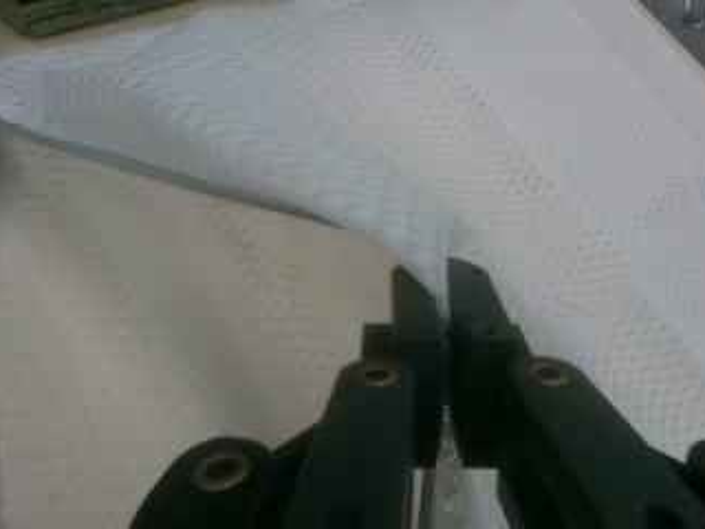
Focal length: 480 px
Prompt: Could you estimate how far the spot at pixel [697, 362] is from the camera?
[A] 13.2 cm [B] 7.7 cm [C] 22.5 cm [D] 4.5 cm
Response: C

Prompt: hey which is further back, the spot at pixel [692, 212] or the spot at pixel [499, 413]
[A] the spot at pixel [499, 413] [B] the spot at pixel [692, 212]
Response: B

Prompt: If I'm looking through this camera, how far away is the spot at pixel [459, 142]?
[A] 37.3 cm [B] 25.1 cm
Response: B

